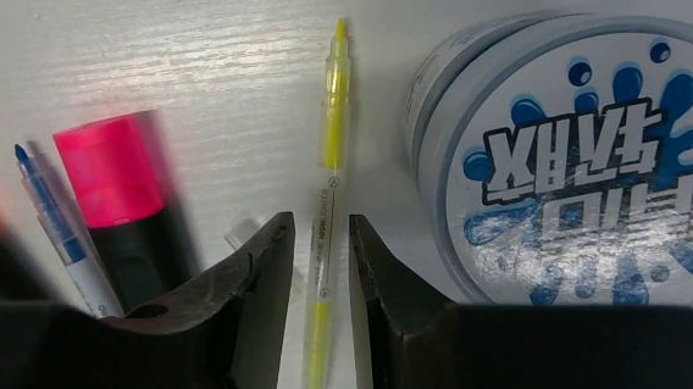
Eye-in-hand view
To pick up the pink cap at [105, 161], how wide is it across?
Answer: Approximately 25 mm
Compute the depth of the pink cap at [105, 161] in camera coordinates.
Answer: Approximately 149 mm
